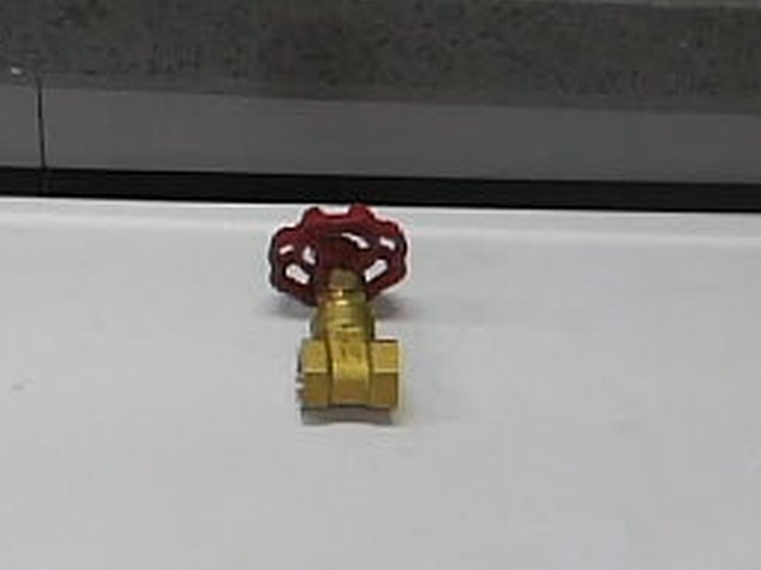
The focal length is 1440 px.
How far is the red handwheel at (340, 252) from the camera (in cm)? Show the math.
Physical size: about 5.0 cm
Endpoints: (269, 258), (404, 248)
Apparent size = sqrt((404 - 269)^2 + (258 - 248)^2) = 135 px
Depth = focal length * physical size / apparent size = 1440 * 5.0 / 135 = 53.3 cm
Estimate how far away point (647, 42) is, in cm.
56.0
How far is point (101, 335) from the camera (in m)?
0.533
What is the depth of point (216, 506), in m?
0.472
